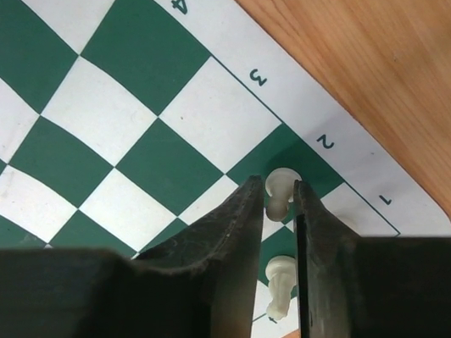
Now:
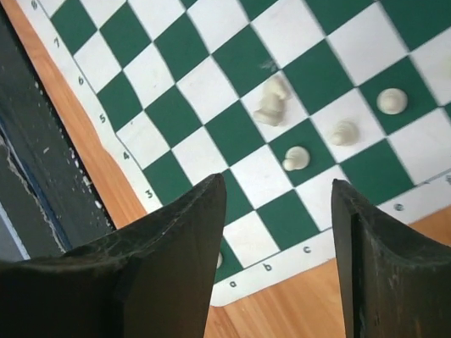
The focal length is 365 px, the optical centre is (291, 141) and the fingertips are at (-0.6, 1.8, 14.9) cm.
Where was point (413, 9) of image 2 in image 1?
[160, 172]
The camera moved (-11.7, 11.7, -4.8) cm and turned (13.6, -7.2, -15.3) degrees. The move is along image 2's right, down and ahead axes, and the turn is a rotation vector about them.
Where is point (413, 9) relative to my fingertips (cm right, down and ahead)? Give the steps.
In image 1: (160, 172)
Lens distortion: small
With the camera's turn undone = (160, 172) rotated by (-13.6, 7.2, 15.3) degrees = (191, 228)
Shift in x = 191 - 413 = -222 px
Pixels from centre = 191 - 291 = -100 px
Depth = (focal length * move right - pixels from centre * move ahead) / shift = (365 * (-11.7) - (-100) * (-4.8)) / (-222) = (-4270.5 - 480) / (-222) = -4750.5 / (-222) = 21.4 cm
Right of the camera = (x - centre x) * depth / focal length = (413 - 291) * 21.4 / 365 = 7.2 cm
Down from the camera = (y - centre y) * depth / focal length = (9 - 141) * 21.4 / 365 = -7.7 cm
Offset = (right, down, depth) - fingertips = (7.2, -7.7, 21.4) - (-0.6, 1.8, 14.9) = (7.8, -9.5, 6.5) cm
Between the fingers? no
